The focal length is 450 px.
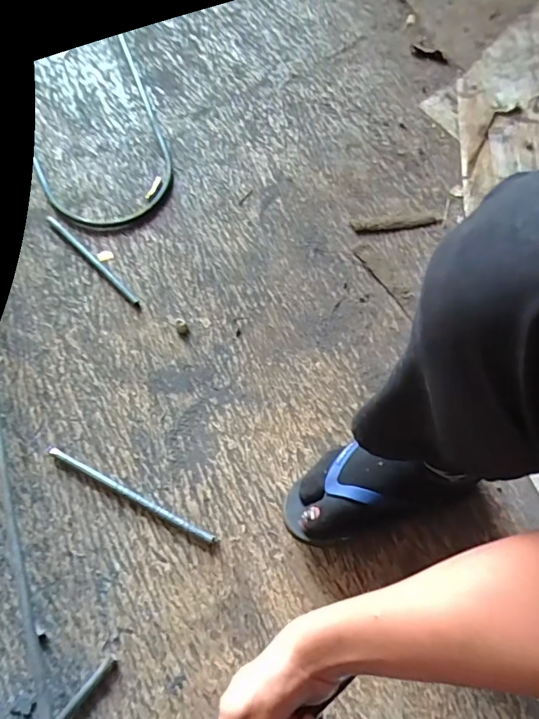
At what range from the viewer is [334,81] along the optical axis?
0.934m

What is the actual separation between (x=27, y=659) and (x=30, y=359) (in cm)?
39.0

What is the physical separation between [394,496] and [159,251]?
0.528m

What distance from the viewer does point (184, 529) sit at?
1.870 feet

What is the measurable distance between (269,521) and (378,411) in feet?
0.848

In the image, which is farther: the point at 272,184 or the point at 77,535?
the point at 272,184

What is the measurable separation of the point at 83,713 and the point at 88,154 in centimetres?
86.9

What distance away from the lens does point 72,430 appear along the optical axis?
0.631 metres

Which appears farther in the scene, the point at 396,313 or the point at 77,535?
the point at 396,313

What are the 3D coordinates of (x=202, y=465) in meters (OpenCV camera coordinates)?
(-0.091, 0.144, 0.609)

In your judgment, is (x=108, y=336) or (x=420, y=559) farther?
(x=108, y=336)

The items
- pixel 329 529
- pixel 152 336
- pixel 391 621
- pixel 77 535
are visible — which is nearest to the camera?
pixel 391 621

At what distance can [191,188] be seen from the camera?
0.809 m

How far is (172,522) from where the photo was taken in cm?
57.3

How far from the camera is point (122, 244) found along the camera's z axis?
2.481ft

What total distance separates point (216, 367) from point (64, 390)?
22.4 cm

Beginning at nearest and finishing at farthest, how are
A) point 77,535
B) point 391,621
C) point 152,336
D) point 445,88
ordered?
point 391,621 < point 77,535 < point 152,336 < point 445,88

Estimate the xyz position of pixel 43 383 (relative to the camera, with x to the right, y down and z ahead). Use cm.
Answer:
(-33.3, 3.5, 65.9)

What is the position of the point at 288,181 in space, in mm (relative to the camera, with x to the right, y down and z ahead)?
(35, -321, 804)

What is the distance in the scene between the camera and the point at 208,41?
1002 millimetres

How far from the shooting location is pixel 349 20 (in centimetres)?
103.5

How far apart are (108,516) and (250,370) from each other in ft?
0.901

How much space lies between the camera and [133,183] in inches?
32.22
